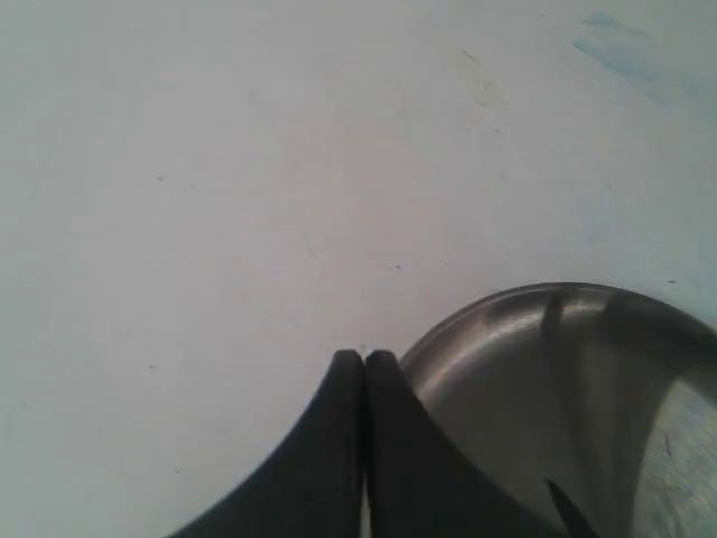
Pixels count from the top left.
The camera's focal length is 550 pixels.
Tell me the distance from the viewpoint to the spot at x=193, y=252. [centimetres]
25 centimetres.
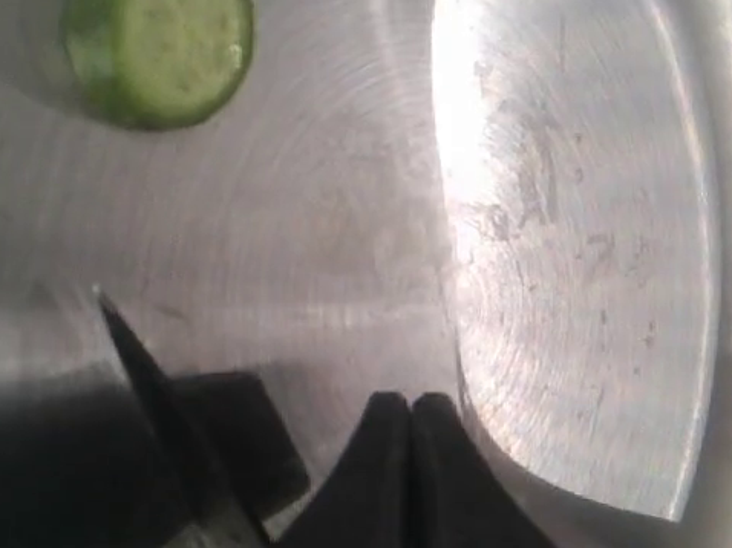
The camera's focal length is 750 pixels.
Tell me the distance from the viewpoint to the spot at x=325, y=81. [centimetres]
13 centimetres.
